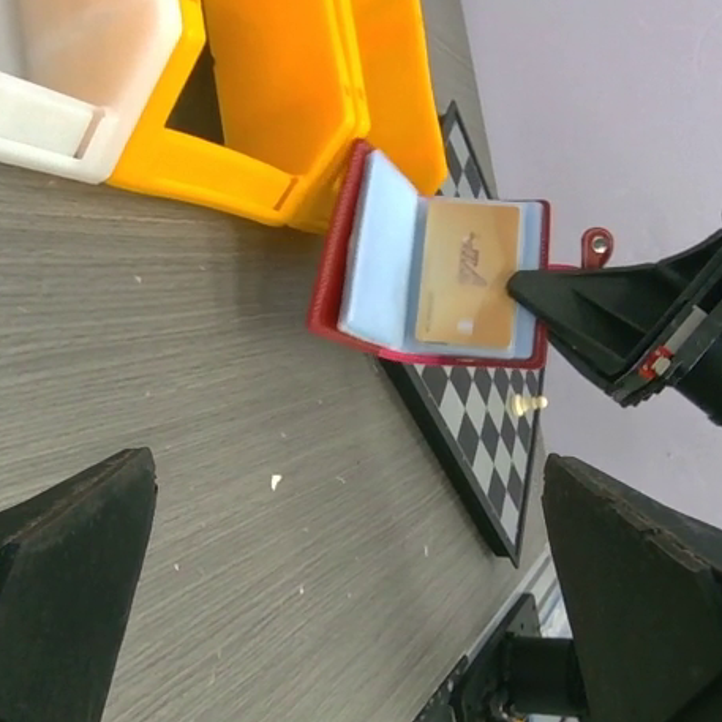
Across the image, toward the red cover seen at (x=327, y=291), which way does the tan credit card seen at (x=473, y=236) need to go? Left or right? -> left
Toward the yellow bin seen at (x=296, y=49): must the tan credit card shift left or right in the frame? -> left
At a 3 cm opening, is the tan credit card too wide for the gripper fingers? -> Yes.
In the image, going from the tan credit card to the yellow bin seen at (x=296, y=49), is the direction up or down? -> up
